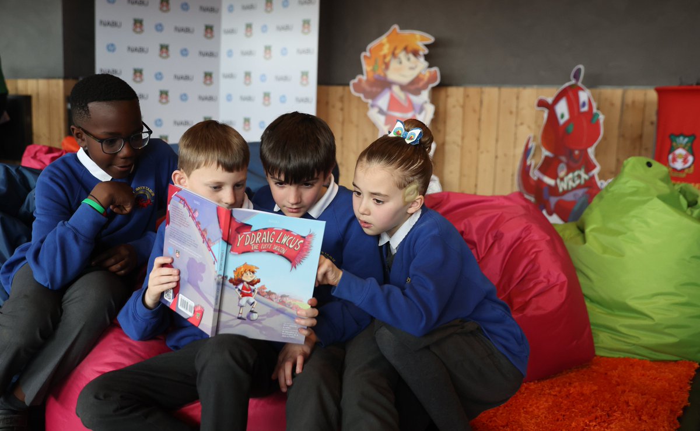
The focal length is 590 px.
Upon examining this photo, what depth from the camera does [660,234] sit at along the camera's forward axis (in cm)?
225

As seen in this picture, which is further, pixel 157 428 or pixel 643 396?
pixel 643 396

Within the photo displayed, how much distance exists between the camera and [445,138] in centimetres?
523

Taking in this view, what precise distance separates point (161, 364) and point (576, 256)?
1667 millimetres

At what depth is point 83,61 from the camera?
5.46 metres

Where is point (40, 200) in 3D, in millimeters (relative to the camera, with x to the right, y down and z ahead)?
(-879, -43, 1688)

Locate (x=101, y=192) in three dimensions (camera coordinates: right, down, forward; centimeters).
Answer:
(-67, -6, 160)

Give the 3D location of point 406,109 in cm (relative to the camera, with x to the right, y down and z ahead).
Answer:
(46, -86, 481)

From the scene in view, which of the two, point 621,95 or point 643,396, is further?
point 621,95

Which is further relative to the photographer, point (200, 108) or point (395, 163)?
point (200, 108)

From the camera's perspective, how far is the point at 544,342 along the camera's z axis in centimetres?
200

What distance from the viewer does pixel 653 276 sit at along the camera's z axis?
7.34 ft

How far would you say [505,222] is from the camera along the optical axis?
222cm

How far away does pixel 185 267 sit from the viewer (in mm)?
1385

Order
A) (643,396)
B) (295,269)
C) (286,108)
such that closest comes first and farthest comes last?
(295,269) < (643,396) < (286,108)

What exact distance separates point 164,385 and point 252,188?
1.21 m

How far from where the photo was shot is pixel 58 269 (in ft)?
5.16

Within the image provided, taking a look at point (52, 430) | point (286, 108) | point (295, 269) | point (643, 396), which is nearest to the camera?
point (295, 269)

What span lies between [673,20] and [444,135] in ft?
6.25

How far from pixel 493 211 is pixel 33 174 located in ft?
5.59

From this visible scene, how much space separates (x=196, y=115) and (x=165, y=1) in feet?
3.33

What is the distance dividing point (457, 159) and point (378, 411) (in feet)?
13.5

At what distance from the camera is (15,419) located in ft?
5.24
